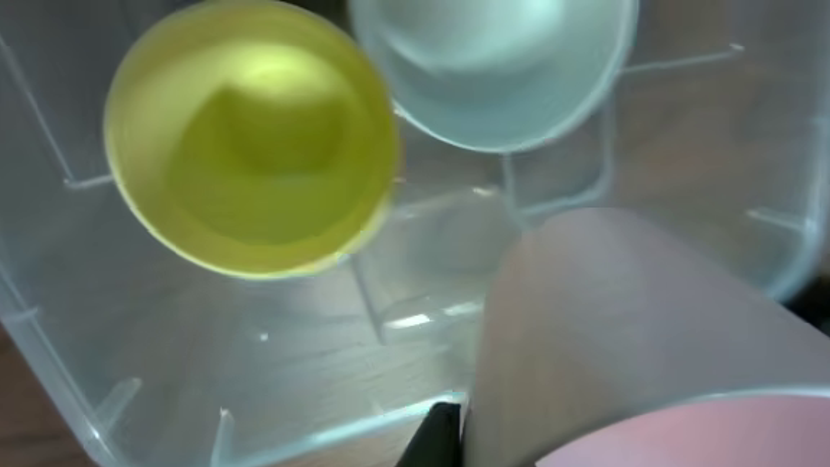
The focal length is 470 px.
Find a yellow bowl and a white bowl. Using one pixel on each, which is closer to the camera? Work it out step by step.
Yellow bowl: pixel (252, 137), depth ≈ 15.3 cm
White bowl: pixel (489, 65), depth ≈ 24.9 cm
Compare the depths: 15.3 < 24.9
Answer: yellow bowl
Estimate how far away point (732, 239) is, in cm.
36.1
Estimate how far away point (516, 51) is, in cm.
24.7
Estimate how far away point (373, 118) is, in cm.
15.3
